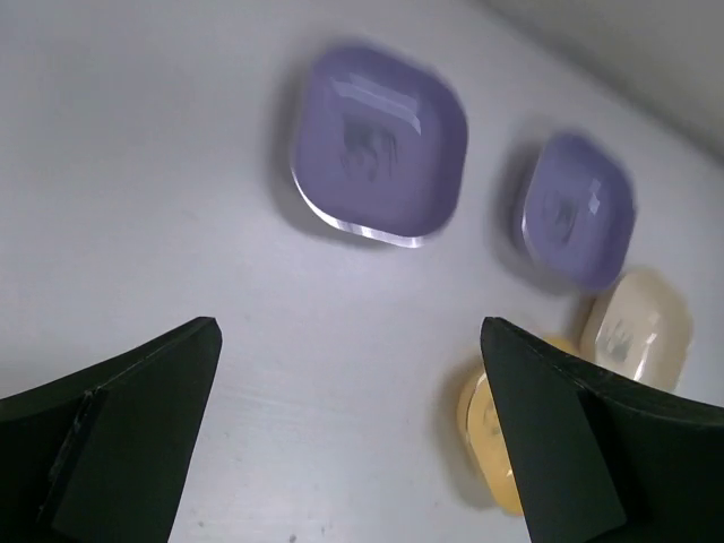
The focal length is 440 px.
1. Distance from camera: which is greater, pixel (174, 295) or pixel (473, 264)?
pixel (473, 264)
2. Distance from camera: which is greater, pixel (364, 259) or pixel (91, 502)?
pixel (364, 259)
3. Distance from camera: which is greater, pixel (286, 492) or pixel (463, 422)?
pixel (463, 422)
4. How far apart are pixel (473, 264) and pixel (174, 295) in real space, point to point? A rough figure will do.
25cm
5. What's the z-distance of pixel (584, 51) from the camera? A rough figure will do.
47cm
